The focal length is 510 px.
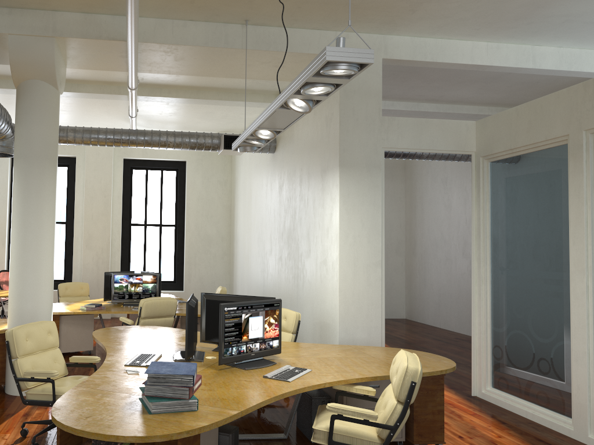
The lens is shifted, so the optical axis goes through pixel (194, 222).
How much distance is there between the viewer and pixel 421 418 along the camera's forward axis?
4.49 m

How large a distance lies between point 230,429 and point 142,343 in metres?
1.77

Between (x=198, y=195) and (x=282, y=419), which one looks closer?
(x=282, y=419)

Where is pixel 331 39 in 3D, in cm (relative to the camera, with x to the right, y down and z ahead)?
(168, -224, 628)

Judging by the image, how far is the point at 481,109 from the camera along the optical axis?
9.39m

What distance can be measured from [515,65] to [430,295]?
23.4ft

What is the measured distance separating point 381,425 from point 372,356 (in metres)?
1.56

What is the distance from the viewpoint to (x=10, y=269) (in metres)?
6.13

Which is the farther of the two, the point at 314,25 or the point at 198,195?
the point at 198,195

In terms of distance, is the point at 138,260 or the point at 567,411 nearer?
the point at 567,411

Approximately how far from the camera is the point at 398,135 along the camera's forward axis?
6.33 metres

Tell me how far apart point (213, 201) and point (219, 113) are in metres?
3.20

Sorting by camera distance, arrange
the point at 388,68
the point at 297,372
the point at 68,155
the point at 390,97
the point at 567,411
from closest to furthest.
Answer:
the point at 297,372 → the point at 567,411 → the point at 388,68 → the point at 390,97 → the point at 68,155

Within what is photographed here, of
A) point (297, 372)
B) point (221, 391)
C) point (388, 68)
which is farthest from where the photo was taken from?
point (388, 68)

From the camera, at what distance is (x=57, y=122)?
633 centimetres

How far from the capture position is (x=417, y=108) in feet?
30.3

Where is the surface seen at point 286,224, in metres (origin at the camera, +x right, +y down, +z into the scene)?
(1.49, 0.03, 8.29)

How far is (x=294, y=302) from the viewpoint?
25.5ft

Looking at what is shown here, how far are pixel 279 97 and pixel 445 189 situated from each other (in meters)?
9.40

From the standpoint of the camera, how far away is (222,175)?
13.1 metres

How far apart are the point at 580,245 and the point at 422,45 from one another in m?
2.99

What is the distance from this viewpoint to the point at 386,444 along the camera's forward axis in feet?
11.3

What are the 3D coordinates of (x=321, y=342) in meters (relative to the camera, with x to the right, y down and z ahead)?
(1.64, 1.56, 6.66)
